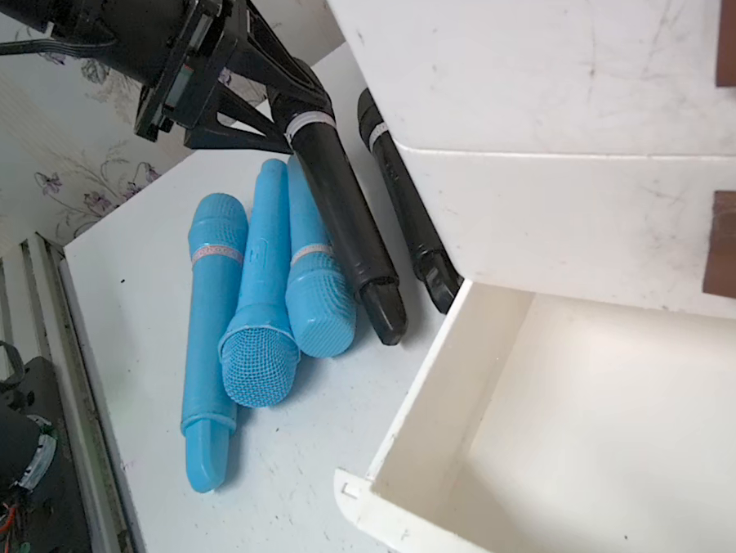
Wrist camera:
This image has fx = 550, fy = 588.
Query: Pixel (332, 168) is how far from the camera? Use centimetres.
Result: About 39 cm
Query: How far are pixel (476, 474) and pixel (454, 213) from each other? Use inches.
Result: About 5 in
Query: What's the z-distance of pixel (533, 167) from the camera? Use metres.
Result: About 0.18 m
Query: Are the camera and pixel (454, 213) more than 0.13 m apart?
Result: Yes
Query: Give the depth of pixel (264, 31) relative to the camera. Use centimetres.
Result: About 38 cm
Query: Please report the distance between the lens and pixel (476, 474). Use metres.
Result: About 0.27 m
